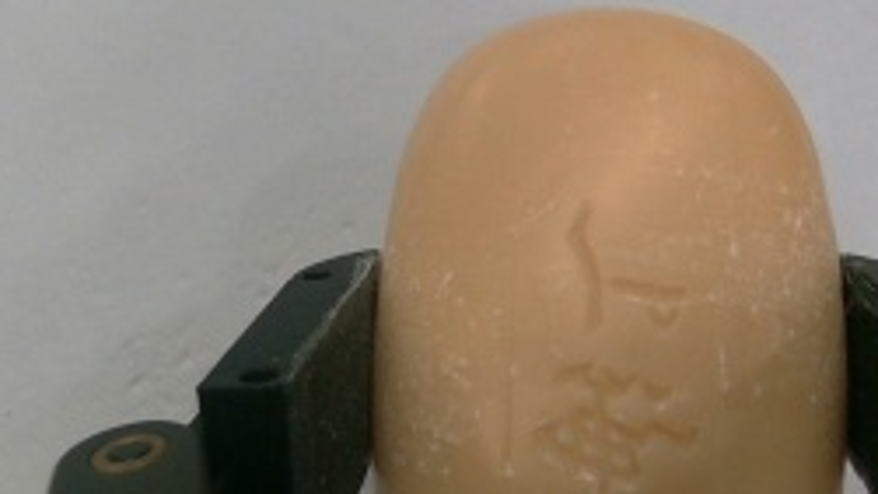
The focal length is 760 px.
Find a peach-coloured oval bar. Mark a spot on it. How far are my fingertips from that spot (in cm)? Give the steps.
Where the fingertips would meet: at (590, 293), depth ≈ 10.8 cm
Peach-coloured oval bar: at (610, 320), depth ≈ 8.4 cm
Ahead = object depth − fingertip depth = 8.4 − 10.8 = -2.4 cm
Right of the fingertips ≈ 0.1 cm
Down from the fingertips ≈ 0.4 cm
Distance = √(ahead² + right² + down²) = √((-2.4)² + 0.1² + 0.4²) = 2.4 cm
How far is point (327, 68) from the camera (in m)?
0.148
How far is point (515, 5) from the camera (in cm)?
15.3
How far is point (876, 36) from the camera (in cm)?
15.7
